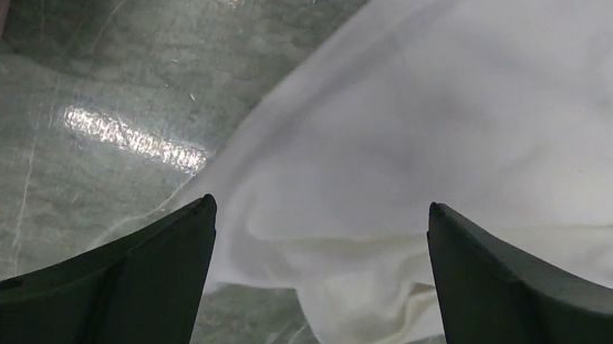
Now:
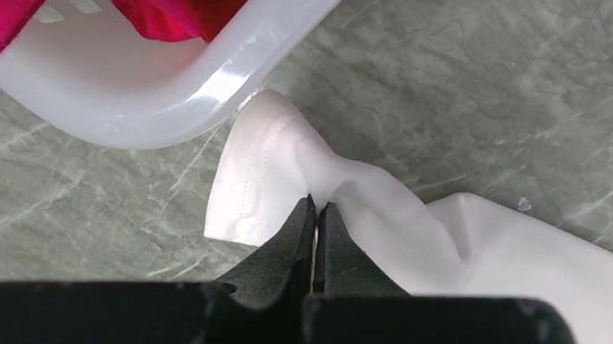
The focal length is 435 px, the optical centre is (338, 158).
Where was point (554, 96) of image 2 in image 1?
[286, 44]
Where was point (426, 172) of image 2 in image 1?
[219, 143]
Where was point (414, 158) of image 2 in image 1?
[204, 136]
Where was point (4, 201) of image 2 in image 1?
out of view
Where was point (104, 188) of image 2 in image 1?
out of view
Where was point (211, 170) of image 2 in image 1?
[42, 214]
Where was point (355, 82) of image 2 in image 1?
[124, 93]
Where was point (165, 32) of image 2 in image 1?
out of view
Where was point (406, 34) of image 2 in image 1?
[146, 39]
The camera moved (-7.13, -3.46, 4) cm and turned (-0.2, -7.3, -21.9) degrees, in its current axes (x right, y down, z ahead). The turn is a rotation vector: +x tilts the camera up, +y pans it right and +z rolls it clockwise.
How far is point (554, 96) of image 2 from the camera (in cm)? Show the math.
In image 1: (286, 44)
Lens distortion: small
With the camera's turn undone = (286, 44) rotated by (0.2, 7.3, 21.9) degrees = (387, 42)
Disparity in x = 387 - 554 = -167 px
Pixels from centre = 387 - 338 = 49 px
Depth = (focal length · move right - pixels from centre · move ahead) / disparity = (435 · (-7.13) - 49 · 4) / (-167) = (-3101.55 - 196) / (-167) = -3297.55 / (-167) = 19.7 cm
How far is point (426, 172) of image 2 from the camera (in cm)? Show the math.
In image 1: (219, 143)
Lens distortion: small
With the camera's turn undone = (219, 143) rotated by (0.2, 7.3, 21.9) degrees = (290, 110)
Disparity in x = 290 - 426 = -136 px
Pixels from centre = 290 - 338 = -48 px
Depth = (focal length · move right - pixels from centre · move ahead) / disparity = (435 · (-7.13) - (-48) · 4) / (-136) = (-3101.55 - (-192)) / (-136) = -2909.55 / (-136) = 21.4 cm
